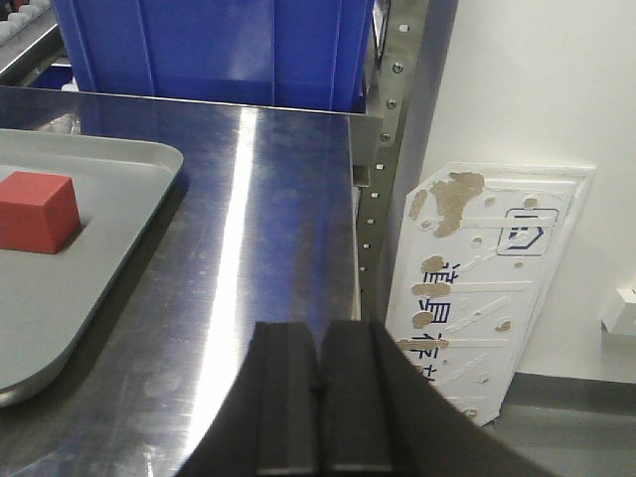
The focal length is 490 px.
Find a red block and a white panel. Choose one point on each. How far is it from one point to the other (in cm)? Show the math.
Red block: pixel (35, 211), depth ≈ 27.4 cm
White panel: pixel (487, 279), depth ≈ 92.4 cm
Gap across the image ≈ 48.9 cm
Depth gap = 92.4 - 27.4 = 65.0 cm
Total distance = sqrt(gap across the image^2 + depth gap^2) = sqrt(48.9^2 + 65.0^2) = 81.3 cm
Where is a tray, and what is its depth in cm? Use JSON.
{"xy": [150, 164], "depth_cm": 39.2}
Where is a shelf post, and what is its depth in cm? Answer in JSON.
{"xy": [393, 130], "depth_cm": 69.9}
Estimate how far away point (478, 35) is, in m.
0.728
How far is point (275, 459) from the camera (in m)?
0.070
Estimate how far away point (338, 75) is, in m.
0.540
